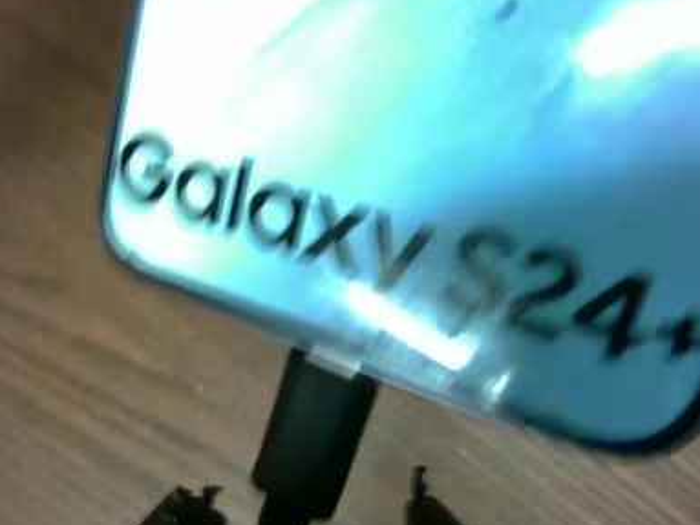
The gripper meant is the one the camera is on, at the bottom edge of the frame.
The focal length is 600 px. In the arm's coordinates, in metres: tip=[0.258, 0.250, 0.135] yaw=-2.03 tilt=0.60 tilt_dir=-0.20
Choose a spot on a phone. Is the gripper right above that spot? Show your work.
Phone: at (476, 178)
Where the gripper would land: (313, 524)
Gap right in the image ≈ 0.023 m
Gap up in the image ≈ 0.041 m
Image right, in the arm's axes = (cos(yaw), sin(yaw)) = (cos(-2.03), sin(-2.03)) = (-0.443, -0.896)
Image up, in the arm's axes = (-sin(yaw), cos(yaw)) = (0.896, -0.443)
Move = gap right × image right + gap up × image up = 0.023 × (-0.443, -0.896) + 0.041 × (0.896, -0.443) = (0.027, -0.039) m
New position = tip + move = (0.258, 0.250) + (0.027, -0.039) = (0.285, 0.211) m
Length of the move = √(0.027² + (-0.039)²) = 0.047 m
Lined up (within 0.02 m)? 0.047 ≥ 0.02, so no
